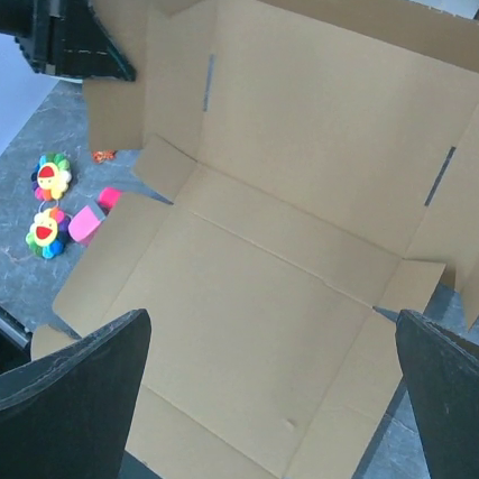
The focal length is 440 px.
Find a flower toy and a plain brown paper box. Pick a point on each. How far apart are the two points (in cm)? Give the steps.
Flower toy: pixel (51, 177), depth ≈ 61.9 cm
Plain brown paper box: pixel (297, 117), depth ≈ 42.9 cm
Difference in the image plane ≈ 34.2 cm
Depth difference = 61.9 - 42.9 = 19.0 cm
Distance = sqrt(difference in the image plane^2 + depth difference^2) = sqrt(34.2^2 + 19.0^2) = 39.1 cm
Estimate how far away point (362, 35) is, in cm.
37.2
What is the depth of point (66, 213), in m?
0.607
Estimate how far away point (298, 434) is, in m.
0.407
